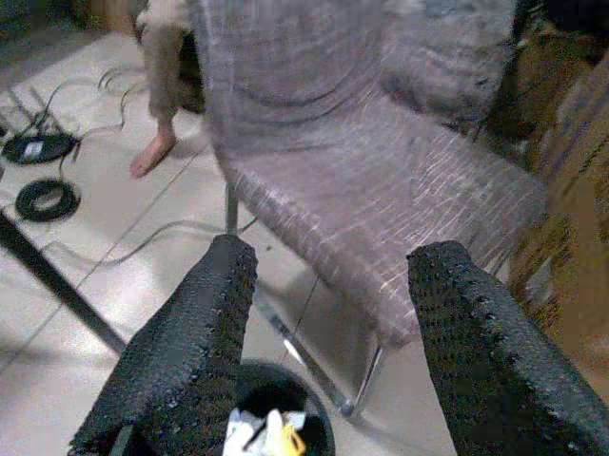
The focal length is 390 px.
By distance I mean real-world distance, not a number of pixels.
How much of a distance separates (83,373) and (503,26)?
1320 millimetres

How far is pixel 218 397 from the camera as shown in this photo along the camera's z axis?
0.209 feet

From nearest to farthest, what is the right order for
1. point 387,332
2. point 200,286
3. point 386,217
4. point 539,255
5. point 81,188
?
point 200,286 < point 387,332 < point 386,217 < point 539,255 < point 81,188

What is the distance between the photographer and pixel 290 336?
33.94 inches

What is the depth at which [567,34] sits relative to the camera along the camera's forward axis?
3.490ft

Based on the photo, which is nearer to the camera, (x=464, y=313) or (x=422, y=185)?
(x=464, y=313)

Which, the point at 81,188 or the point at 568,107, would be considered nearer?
the point at 568,107

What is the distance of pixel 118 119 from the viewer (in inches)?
54.09

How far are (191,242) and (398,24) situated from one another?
792 millimetres

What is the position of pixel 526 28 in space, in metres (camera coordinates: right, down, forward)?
(0.682, -0.604, 1.179)

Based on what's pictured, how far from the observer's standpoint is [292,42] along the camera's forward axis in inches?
24.68

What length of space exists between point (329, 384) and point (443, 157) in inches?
19.82

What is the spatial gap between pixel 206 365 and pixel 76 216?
3.953 ft

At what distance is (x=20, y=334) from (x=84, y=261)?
0.209 meters

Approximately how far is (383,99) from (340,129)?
14.1 centimetres

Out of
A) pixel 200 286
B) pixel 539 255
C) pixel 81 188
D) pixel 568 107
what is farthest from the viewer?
pixel 81 188

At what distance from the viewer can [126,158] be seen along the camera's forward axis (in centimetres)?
124.2

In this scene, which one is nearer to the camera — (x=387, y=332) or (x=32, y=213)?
(x=387, y=332)

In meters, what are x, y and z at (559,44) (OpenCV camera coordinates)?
(0.714, -0.504, 1.074)

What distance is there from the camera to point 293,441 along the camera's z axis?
572 millimetres

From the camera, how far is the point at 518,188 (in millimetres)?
604

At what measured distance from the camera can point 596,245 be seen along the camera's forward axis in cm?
60.3

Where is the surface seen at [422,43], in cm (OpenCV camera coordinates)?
(28.7, -43.9, 92.9)
